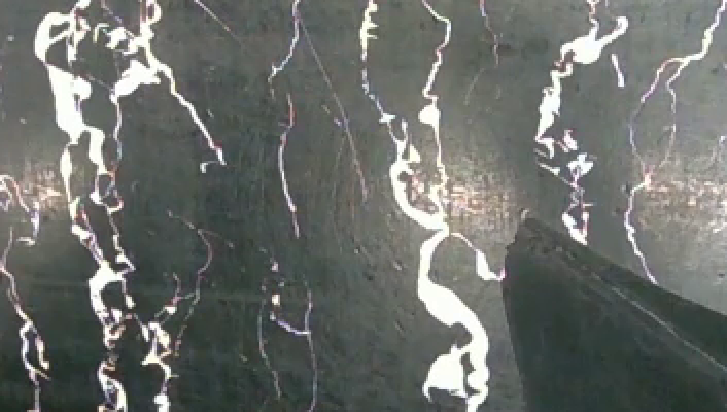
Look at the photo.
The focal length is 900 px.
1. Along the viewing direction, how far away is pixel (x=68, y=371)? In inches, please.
~14.8 in.
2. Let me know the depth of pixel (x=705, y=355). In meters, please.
~0.095 m.
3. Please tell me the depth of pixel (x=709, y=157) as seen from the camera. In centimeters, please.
~30.7 cm.
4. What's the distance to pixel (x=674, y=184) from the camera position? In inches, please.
~12.2 in.
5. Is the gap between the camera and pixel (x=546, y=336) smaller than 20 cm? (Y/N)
Y.
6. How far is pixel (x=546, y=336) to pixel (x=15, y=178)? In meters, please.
~0.281 m.
